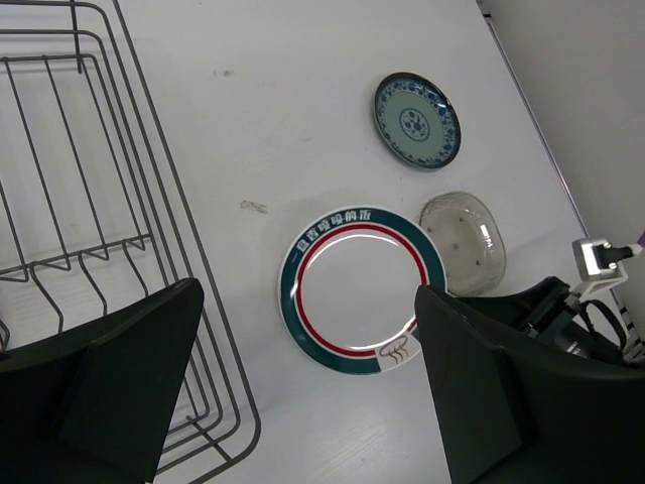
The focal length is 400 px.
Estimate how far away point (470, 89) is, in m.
0.649
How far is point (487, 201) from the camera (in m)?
0.600
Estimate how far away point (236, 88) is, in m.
0.467
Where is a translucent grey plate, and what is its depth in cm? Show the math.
Location: (464, 241)
Opposite edges: (444, 193), (487, 290)
Size in pixels = sqrt((487 - 444)^2 + (290 - 193)^2) = 106 px
Real size ≈ 14.7 cm
Depth = focal length * real size / size in pixels = 400 * 14.7 / 106 = 55.5 cm
